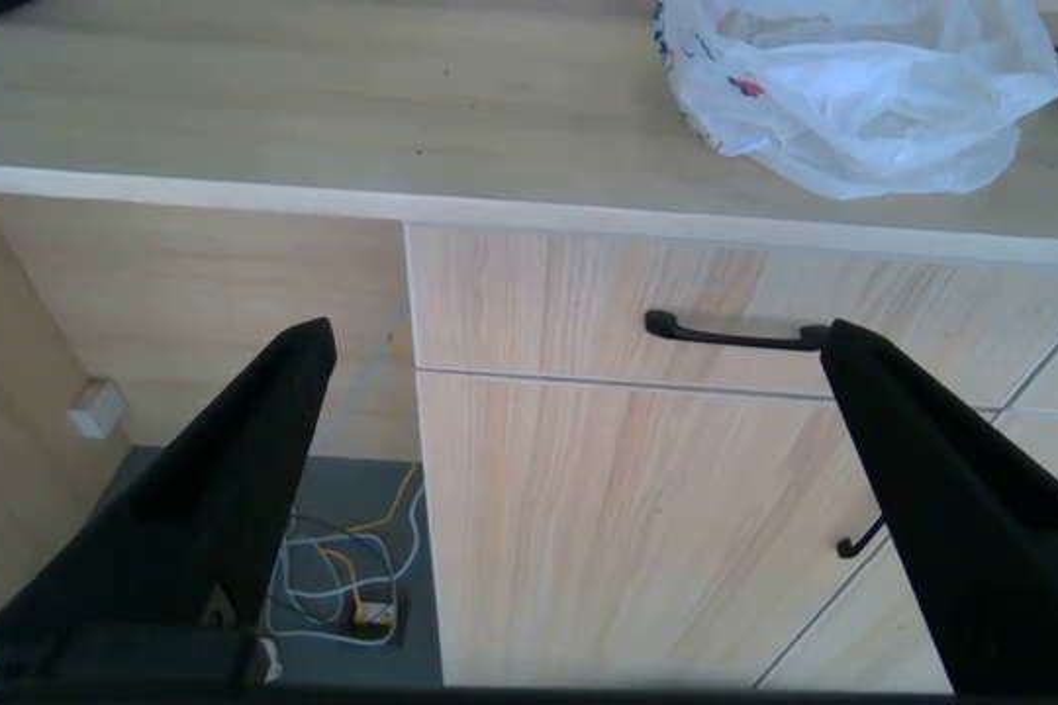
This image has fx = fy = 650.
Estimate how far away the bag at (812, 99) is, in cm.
36.2
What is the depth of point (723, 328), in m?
0.434
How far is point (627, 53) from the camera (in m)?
0.536
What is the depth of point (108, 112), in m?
0.421
